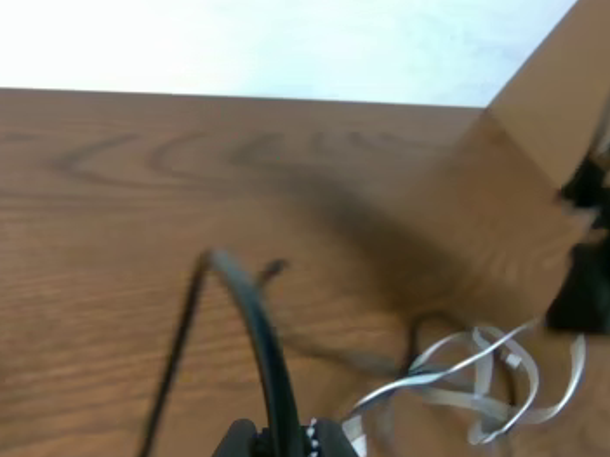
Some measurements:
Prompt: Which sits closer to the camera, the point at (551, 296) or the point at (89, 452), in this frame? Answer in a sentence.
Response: In the comparison between the point at (551, 296) and the point at (89, 452), the closer to the camera is the point at (89, 452).

